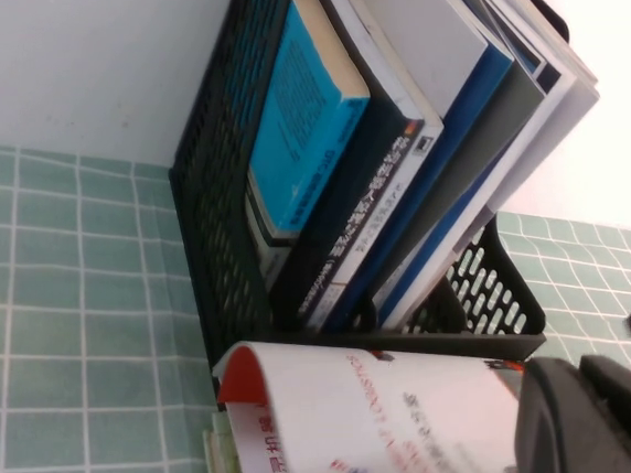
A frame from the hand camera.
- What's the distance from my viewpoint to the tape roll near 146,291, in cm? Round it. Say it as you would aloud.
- Not in frame.
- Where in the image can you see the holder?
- 218,240
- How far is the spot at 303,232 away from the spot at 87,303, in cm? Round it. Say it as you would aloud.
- Nineteen centimetres.
